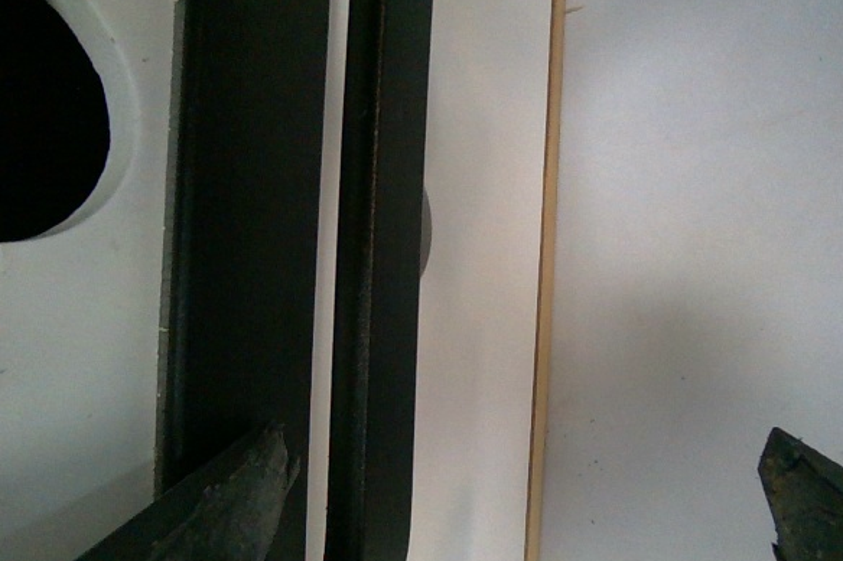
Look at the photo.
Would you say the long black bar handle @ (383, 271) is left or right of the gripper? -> left
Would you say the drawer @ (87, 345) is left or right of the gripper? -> left
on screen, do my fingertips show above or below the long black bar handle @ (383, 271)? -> below
